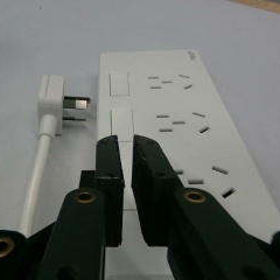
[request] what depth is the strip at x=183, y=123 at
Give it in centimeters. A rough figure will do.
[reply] 16 centimeters
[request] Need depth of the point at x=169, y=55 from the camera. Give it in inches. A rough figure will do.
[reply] 9 inches
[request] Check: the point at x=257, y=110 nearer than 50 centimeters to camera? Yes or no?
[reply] yes
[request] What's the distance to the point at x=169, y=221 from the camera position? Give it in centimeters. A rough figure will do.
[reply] 8 centimeters
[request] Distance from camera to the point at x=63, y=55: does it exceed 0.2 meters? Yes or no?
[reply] yes
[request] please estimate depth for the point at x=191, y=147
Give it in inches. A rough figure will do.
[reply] 6 inches
